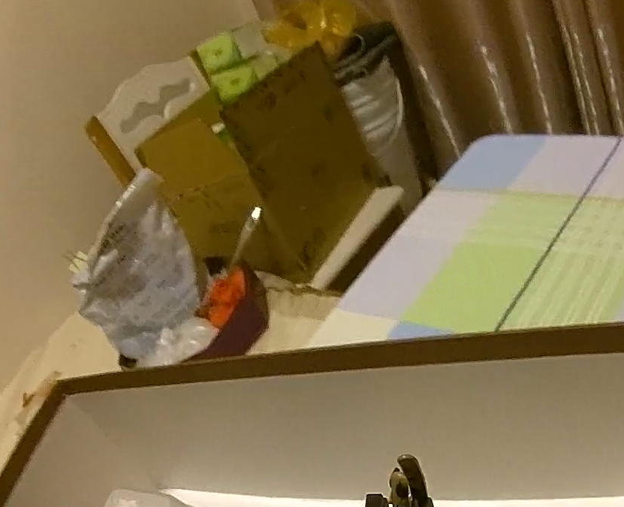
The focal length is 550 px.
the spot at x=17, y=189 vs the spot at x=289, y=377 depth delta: 4.0 feet
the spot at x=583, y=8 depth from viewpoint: 3.9 feet
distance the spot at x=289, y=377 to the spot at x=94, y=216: 5.1 feet
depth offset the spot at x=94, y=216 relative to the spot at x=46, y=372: 0.9 feet
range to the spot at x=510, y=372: 0.7 feet
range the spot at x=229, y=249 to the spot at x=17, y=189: 2.5 feet
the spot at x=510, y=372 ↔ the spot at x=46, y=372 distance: 4.7 feet
